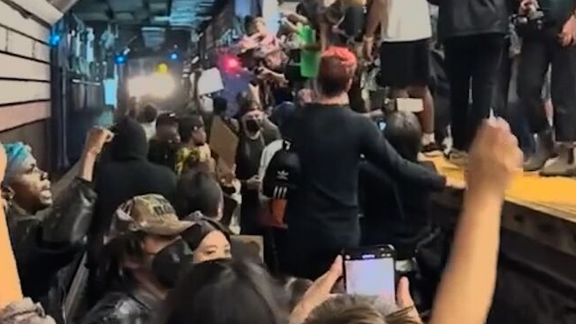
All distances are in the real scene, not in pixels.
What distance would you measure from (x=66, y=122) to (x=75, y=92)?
2.78m

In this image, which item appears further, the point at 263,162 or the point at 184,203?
the point at 263,162

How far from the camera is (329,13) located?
9946mm

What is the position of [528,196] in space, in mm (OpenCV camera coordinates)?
(1163, 166, 6495)

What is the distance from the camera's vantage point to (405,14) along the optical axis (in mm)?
8192

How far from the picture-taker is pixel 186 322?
6.99 feet

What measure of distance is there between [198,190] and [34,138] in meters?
11.0

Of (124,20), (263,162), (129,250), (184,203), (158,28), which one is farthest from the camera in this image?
(158,28)

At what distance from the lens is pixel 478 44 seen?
6.98 metres

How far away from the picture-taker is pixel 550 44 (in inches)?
275

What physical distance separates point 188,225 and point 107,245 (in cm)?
23

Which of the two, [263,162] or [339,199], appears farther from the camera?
[263,162]

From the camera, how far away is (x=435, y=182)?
564cm

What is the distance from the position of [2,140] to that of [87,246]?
6.73 meters

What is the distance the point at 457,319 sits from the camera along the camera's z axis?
6.94 ft

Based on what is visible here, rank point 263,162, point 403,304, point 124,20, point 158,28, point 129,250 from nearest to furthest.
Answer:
1. point 403,304
2. point 129,250
3. point 263,162
4. point 124,20
5. point 158,28

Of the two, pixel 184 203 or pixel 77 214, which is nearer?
pixel 77 214

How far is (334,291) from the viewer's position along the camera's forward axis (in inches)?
118

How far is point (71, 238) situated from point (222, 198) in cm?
181

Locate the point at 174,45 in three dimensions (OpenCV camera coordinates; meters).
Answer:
(-4.41, -4.50, 52.32)

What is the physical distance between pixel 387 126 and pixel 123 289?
301 cm

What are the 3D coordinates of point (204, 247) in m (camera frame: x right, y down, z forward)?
(-0.19, 0.20, 3.11)

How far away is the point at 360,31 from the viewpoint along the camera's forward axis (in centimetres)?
975
